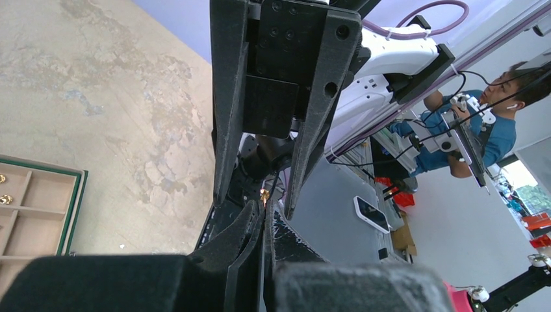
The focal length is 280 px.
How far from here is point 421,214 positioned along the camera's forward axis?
261.3 cm

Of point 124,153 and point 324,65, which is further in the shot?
point 124,153

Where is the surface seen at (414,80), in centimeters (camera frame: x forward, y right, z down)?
(46.2, 22.4, -13.0)

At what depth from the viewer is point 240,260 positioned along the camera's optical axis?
0.070 meters

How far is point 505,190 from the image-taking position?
2364 millimetres

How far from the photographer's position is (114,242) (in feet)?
1.215

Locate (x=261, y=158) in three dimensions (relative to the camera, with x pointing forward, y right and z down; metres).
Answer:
(0.559, -0.036, 0.000)

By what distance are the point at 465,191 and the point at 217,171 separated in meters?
2.890

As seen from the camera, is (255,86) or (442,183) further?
(442,183)

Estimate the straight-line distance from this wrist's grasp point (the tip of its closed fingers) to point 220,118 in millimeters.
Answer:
59

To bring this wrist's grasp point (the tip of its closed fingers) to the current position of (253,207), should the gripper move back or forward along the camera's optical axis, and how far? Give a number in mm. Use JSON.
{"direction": "back", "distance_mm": 21}

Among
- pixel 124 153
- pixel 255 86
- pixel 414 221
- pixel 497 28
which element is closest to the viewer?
pixel 255 86

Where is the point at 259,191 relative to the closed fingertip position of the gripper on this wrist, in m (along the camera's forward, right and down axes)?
(0.449, -0.035, 0.045)

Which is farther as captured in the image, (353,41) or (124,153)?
(124,153)

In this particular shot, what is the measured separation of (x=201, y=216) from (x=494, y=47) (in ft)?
2.342

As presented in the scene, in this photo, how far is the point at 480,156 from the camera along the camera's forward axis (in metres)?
0.617

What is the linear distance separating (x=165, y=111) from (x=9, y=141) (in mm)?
244

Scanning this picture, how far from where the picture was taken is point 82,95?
1.473 feet

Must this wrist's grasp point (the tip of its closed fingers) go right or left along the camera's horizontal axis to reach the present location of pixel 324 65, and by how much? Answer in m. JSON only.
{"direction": "right", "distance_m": 0.034}

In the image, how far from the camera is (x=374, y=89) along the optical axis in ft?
1.608

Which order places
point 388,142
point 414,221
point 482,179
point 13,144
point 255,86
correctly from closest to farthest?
1. point 255,86
2. point 13,144
3. point 482,179
4. point 388,142
5. point 414,221

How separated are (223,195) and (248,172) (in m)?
0.420

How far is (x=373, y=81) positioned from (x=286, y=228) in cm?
45.4

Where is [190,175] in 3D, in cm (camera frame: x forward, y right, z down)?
(51.1, -16.4, 3.1)

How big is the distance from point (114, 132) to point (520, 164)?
3.150 metres

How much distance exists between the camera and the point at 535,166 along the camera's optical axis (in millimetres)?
2392

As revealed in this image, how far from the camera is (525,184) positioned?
2.385 meters
